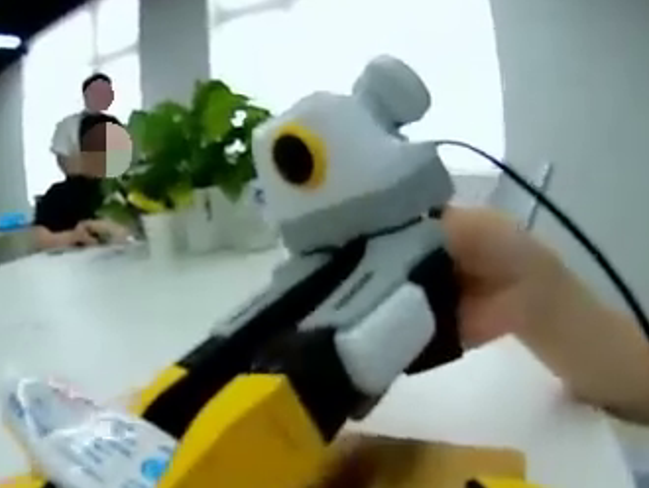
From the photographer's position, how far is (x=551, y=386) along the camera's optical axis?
259 millimetres

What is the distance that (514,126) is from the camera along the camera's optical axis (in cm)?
200.9

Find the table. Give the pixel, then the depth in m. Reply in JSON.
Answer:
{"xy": [16, 351], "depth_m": 0.329}

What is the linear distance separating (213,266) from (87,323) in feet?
0.919

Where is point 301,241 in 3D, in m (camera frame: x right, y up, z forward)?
(-0.010, 0.001, 0.188)

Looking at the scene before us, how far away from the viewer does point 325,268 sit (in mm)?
172

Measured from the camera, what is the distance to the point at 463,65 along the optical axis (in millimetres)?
2086

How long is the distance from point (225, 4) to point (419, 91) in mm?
2865

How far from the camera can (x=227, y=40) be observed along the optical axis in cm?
249.9

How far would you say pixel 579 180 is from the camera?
1923mm

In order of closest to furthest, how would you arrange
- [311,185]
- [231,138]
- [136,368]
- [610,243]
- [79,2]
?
[311,185] → [136,368] → [231,138] → [610,243] → [79,2]

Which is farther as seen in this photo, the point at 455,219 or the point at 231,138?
the point at 231,138

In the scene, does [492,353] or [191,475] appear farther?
[492,353]

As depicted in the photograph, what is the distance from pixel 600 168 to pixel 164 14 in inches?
117.21

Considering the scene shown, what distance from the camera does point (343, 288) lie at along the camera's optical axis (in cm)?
14.1

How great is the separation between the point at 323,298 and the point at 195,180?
670mm

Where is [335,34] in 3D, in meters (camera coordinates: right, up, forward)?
(0.104, 1.282, 2.286)

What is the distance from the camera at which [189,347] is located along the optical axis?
349 millimetres
